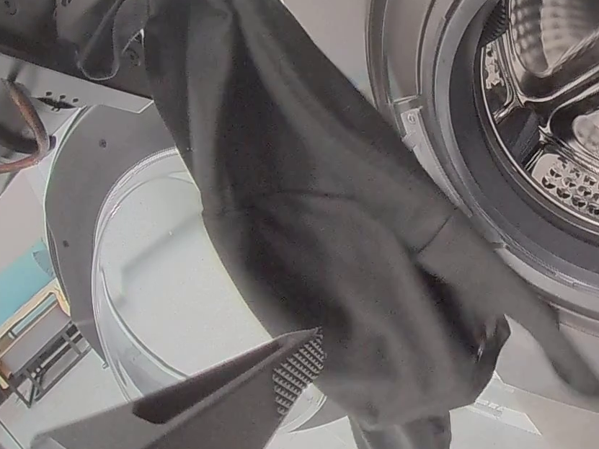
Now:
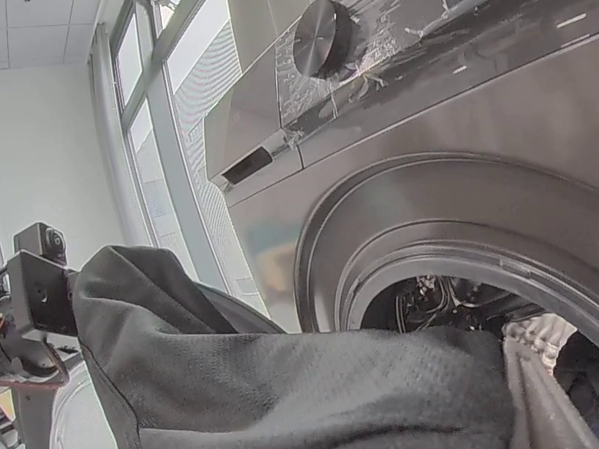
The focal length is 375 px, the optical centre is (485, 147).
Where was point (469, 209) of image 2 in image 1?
out of view
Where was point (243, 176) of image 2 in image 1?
out of view
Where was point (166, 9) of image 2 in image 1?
out of view
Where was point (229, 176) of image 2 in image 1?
out of view
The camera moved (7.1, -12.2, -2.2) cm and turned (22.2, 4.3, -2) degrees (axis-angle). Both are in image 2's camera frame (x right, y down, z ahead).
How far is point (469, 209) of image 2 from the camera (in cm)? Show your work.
Match in image 1: out of view, so can't triangulate
Depth by eye ≈ 24.6 cm
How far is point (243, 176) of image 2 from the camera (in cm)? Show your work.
Match in image 1: out of view, so can't triangulate
Depth by eye ≈ 36.9 cm
